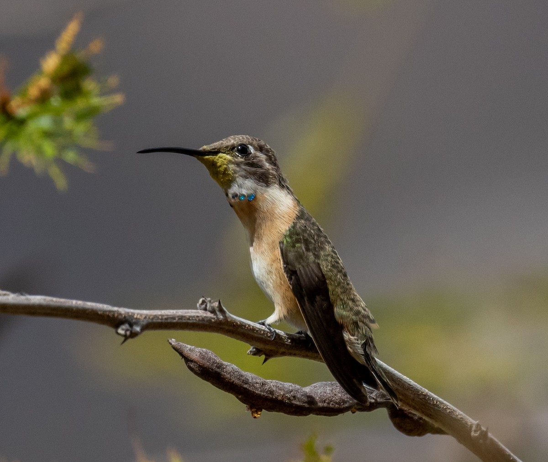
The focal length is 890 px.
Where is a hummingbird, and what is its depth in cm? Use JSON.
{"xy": [294, 262], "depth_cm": 21.0}
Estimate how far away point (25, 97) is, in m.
0.19
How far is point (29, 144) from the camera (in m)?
0.20
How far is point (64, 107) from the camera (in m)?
0.20
